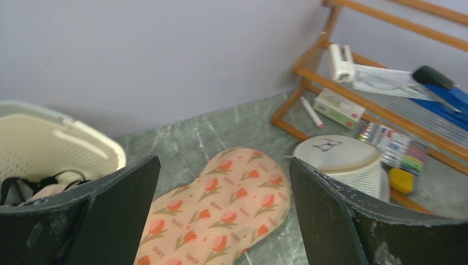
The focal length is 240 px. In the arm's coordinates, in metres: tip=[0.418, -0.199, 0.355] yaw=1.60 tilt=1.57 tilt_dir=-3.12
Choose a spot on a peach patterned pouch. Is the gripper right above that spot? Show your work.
Peach patterned pouch: at (212, 217)
Going straight down, the gripper lands: below the picture
Offset right in the picture ≈ -0.021 m
Offset up in the picture ≈ 0.068 m
Picture right, in the arm's axes = (cos(yaw), sin(yaw)) = (cos(1.60), sin(1.60)) = (-0.029, 1.000)
Picture up, in the arm's axes = (-sin(yaw), cos(yaw)) = (-1.000, -0.029)
Move = offset right × picture right + offset up × picture up = -0.021 × (-0.029, 1.000) + 0.068 × (-1.000, -0.029) = (-0.067, -0.023) m
Target = tip + move = (0.418, -0.199) + (-0.067, -0.023) = (0.351, -0.222) m
Distance to move = √((-0.067)² + (-0.023)²) = 0.071 m
Lined up (within 0.02 m)? 0.071 ≥ 0.02, so no
